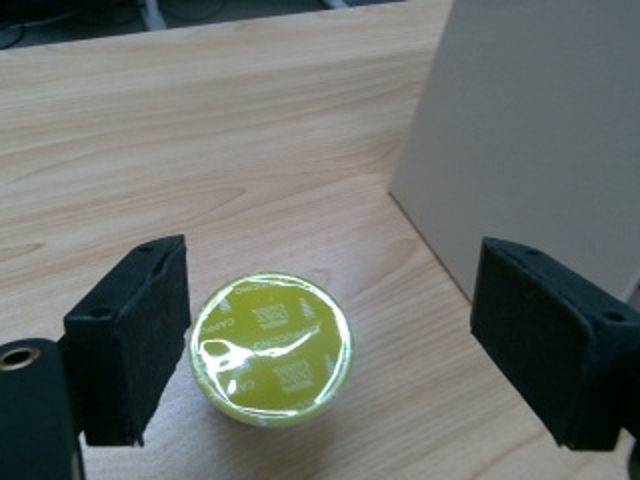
How do the point at (x=623, y=229) and the point at (x=463, y=433) compare, which is closer to the camera?
The point at (x=623, y=229).
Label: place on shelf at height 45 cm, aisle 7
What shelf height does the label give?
The label gives a shelf height of 45 cm.
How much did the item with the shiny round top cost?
Can't tell from the photo.
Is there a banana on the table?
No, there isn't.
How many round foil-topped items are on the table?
There is one round foil-topped item on the table.
What's the camera's distance to the white box wall seen at (x=565, y=129) (centimetres)?
Roughly 13.8cm.
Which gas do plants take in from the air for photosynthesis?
Carbon dioxide.
camera distance: the yellow-green foil lid seen at (x=271, y=349) less than the point at (x=95, y=351)?
No.
Next: depth of the point at (x=39, y=85) minus depth of the point at (x=223, y=213). (Unit: centimetres)
Roughly 4.2cm.
